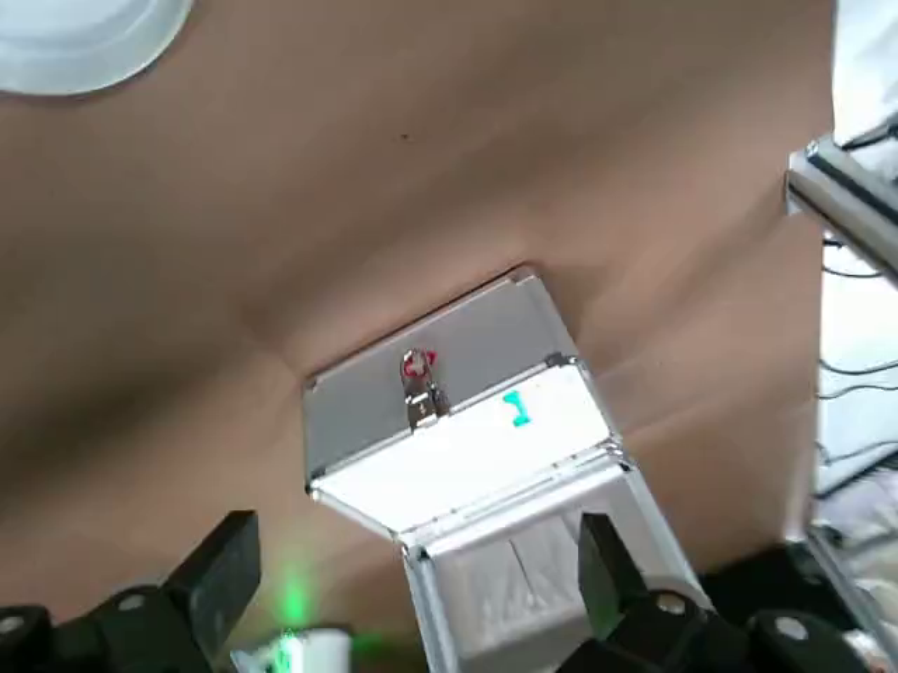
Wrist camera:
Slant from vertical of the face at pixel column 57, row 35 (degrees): 75 deg
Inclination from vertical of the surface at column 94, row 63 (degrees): 54 deg
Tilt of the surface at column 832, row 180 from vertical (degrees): 4 deg
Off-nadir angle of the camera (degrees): 47 deg
